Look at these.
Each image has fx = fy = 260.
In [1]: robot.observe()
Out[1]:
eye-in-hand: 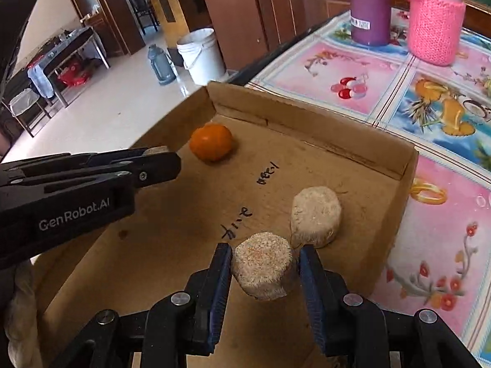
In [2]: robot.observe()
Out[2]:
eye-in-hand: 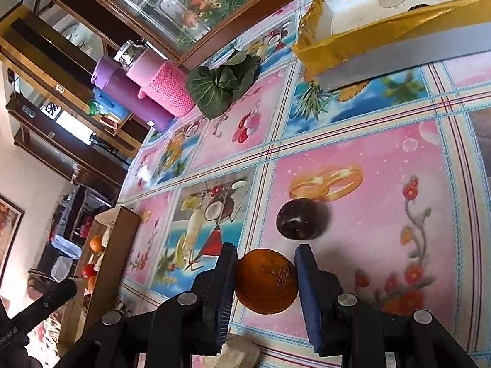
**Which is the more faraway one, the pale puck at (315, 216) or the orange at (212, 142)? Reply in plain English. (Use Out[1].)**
Out of the pale puck at (315, 216) and the orange at (212, 142), the one further from the camera is the orange.

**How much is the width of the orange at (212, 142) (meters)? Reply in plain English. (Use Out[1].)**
The width of the orange at (212, 142) is 0.035 m.

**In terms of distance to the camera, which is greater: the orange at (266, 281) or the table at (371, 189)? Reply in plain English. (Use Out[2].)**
Depth comparison of the orange at (266, 281) and the table at (371, 189): the farther is the table.

